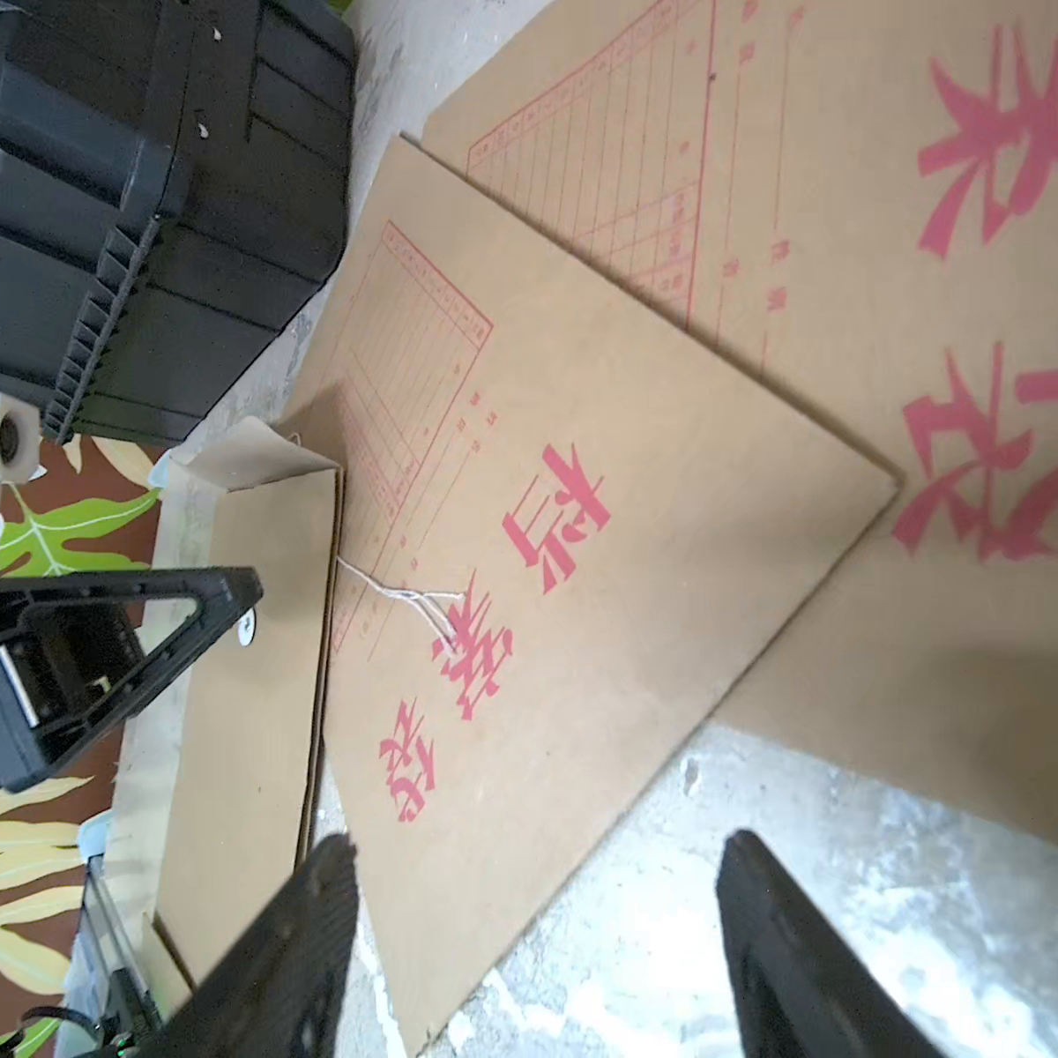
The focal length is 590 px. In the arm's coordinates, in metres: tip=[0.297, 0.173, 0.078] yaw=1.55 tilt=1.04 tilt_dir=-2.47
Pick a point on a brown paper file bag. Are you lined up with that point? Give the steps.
Brown paper file bag: at (579, 479)
Spot straight below the gripper: (750, 815)
Gap right in the picture ≈ -0.045 m
Gap up in the picture ≈ 0.087 m
Picture right, in the arm's axes = (cos(yaw), sin(yaw)) = (cos(1.55), sin(1.55)) = (0.021, 1.000)
Picture up, in the arm's axes = (-sin(yaw), cos(yaw)) = (-1.000, 0.021)
Move = gap right · picture right + gap up · picture up = -0.045 · (0.021, 1.000) + 0.087 · (-1.000, 0.021) = (-0.088, -0.043) m
Goal = tip + move = (0.297, 0.173) + (-0.088, -0.043) = (0.209, 0.130) m
Distance to move = √((-0.088)² + (-0.043)²) = 0.098 m
Lined up (within 0.02 m)? 0.098 ≥ 0.02, so no
